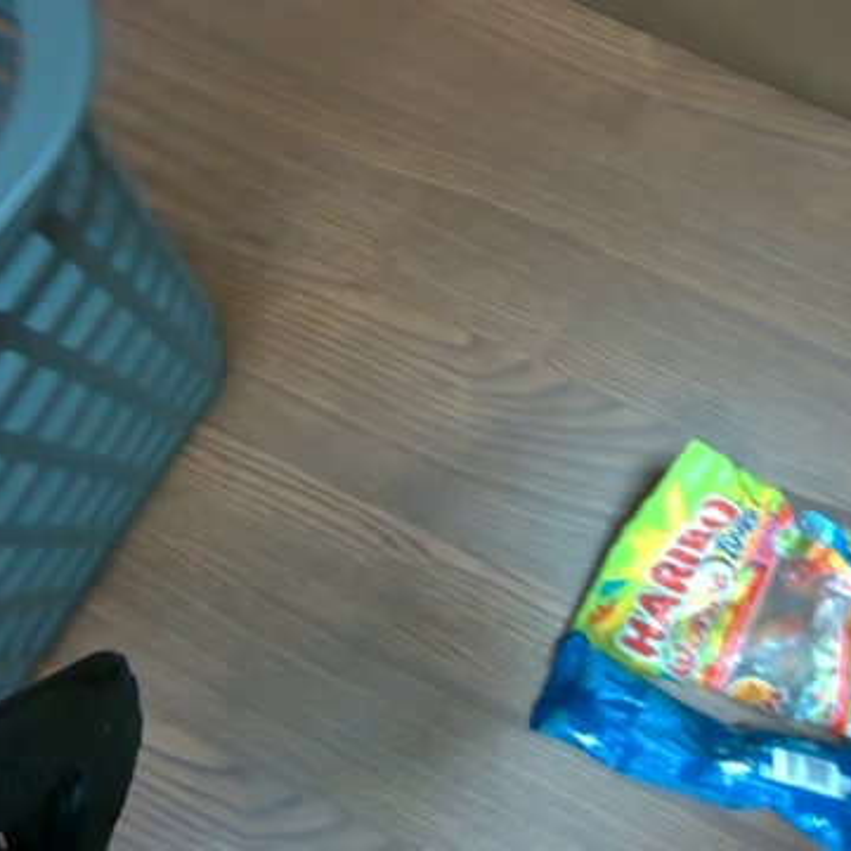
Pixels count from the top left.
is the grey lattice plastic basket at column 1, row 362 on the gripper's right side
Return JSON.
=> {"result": false}
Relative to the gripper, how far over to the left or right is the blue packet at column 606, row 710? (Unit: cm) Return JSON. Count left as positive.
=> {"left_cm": -4.0}
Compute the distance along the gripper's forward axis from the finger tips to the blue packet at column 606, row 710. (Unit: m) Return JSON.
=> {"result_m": 0.234}
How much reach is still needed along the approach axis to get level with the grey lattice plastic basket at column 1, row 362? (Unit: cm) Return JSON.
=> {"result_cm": 16.0}
